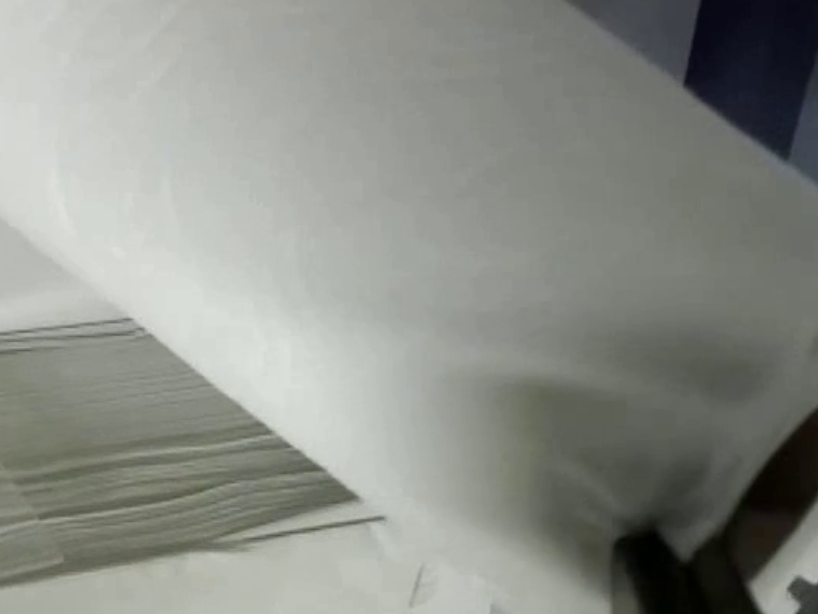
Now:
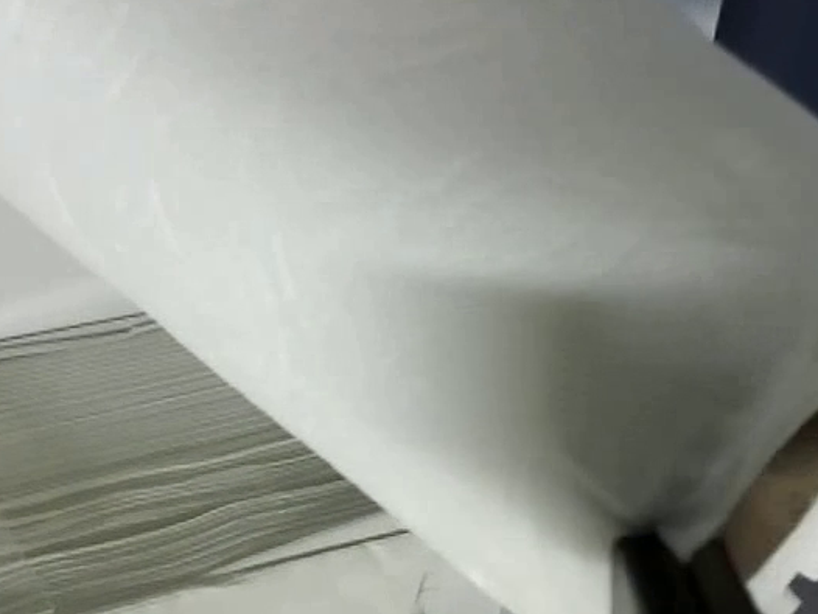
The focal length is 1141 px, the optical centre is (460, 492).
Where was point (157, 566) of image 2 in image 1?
[164, 531]
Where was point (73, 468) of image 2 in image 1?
[81, 445]
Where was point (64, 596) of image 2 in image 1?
[73, 552]
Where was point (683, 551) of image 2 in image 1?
on the gripper
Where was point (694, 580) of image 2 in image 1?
on the gripper
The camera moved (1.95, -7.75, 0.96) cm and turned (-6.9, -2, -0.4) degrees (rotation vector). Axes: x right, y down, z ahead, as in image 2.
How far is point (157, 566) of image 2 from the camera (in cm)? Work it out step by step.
In image 1: (164, 531)
Lens distortion: small
Corrected for the turn = (164, 531) rotated by (6.9, 2, 0.4) degrees = (206, 392)
Shift in y = 392 − 566 = -174 px
Pixels from centre = 392 − 492 = -100 px
Depth = (focal length × move down − pixels from centre × move ahead) / shift = (1141 × (-7.75) − (-100) × 0.96) / (-174) = (-8842.75 − (-96)) / (-174) = -8746.75 / (-174) = 50.3 cm
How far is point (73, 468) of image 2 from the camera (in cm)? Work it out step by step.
In image 1: (81, 445)
Lens distortion: small
Corrected for the turn = (81, 445) rotated by (6.9, 2, 0.4) degrees = (121, 305)
Shift in y = 305 − 468 = -163 px
Pixels from centre = 305 − 492 = -187 px
Depth = (focal length × move down − pixels from centre × move ahead) / shift = (1141 × (-7.75) − (-187) × 0.96) / (-163) = (-8842.75 − (-179.52)) / (-163) = -8663.23 / (-163) = 53.1 cm
